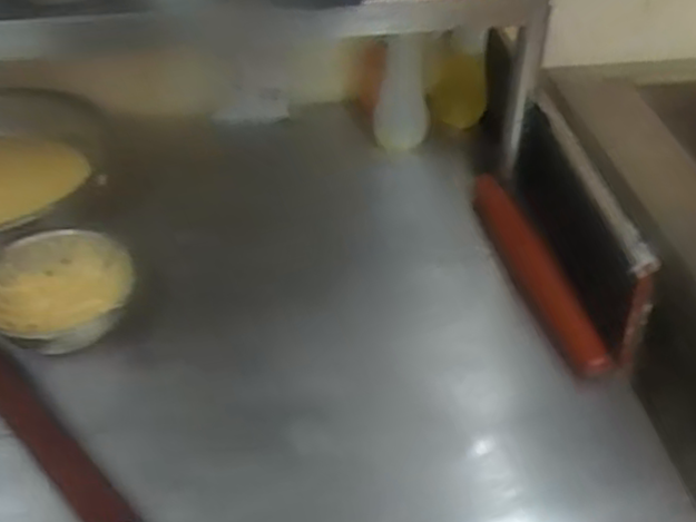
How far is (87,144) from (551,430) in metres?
0.849

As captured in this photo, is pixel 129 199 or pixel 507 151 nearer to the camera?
pixel 507 151

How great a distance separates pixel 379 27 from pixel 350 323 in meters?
0.361

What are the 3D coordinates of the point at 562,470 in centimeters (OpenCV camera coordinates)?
(21.2, 20.7, 80.3)

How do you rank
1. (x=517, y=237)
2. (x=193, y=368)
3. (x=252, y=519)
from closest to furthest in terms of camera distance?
(x=252, y=519), (x=193, y=368), (x=517, y=237)

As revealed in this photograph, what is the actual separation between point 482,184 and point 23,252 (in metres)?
0.617

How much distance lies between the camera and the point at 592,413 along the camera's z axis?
0.854m

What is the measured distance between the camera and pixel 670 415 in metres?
0.962

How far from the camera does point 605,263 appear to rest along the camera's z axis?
1.211 metres

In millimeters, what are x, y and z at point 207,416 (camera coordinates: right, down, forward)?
(-151, 169, 895)

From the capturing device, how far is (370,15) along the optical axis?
98.2 cm

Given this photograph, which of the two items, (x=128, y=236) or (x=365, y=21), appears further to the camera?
(x=128, y=236)

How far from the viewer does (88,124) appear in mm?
1308

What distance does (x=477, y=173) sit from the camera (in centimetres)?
119.0

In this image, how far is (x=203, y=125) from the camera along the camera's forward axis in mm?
1332

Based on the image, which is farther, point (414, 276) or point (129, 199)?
point (129, 199)

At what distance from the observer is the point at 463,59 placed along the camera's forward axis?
123.1 cm

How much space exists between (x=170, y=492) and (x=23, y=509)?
0.444 ft

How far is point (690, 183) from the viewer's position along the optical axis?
1.199m

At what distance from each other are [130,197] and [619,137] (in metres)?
0.737

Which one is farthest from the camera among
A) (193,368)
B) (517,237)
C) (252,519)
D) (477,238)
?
(517,237)

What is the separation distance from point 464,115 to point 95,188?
599 mm

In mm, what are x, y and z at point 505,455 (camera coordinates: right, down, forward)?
(158, 196, 819)
